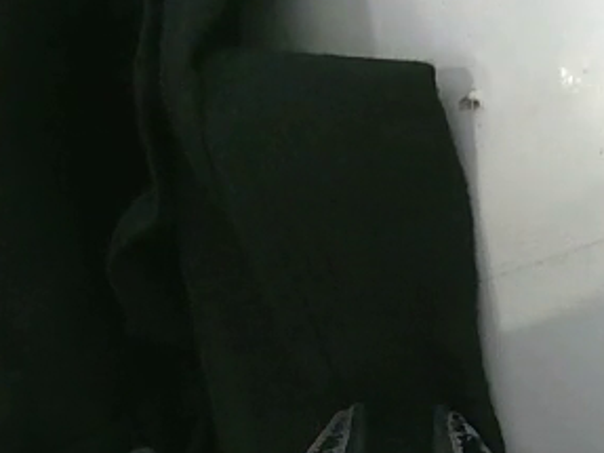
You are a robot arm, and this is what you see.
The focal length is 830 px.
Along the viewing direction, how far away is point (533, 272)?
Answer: That's 0.122 m.
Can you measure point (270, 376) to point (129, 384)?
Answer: Around 0.039 m, point to point.
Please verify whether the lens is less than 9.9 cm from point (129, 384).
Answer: nope
